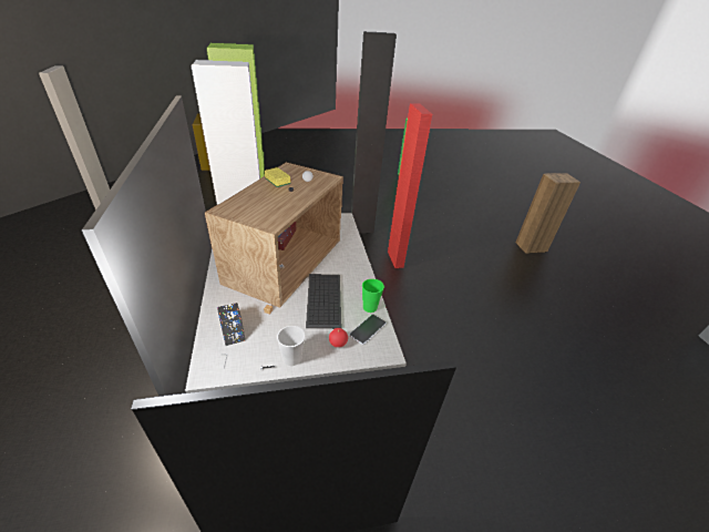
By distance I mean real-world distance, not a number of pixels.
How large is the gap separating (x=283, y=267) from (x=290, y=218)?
335mm

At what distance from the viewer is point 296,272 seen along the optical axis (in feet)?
5.113

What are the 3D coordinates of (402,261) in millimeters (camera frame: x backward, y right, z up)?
(-2860, 375, 39)

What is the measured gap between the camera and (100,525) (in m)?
1.460

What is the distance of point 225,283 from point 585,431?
6.376 ft

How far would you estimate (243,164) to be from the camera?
2415mm

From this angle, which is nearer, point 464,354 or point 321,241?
point 321,241

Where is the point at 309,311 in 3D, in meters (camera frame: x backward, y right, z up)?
(-1.378, -0.168, -0.173)

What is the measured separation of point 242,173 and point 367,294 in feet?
5.040

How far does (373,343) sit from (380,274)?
154.3 cm

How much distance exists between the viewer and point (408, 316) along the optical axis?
248.8cm

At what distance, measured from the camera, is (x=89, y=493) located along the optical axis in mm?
1544

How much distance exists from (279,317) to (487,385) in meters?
1.361

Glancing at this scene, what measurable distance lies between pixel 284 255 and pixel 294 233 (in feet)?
0.590

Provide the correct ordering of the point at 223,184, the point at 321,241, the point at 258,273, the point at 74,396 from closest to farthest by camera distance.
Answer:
the point at 258,273, the point at 321,241, the point at 74,396, the point at 223,184

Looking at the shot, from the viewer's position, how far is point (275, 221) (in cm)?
127.0

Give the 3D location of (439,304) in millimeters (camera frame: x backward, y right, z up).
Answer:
(-2603, 601, -271)

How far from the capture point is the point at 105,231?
2.581 feet

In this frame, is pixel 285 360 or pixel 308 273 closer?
pixel 285 360

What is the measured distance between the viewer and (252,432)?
89.7 cm

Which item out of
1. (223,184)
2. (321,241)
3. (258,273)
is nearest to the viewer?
(258,273)

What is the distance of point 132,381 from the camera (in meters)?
1.968
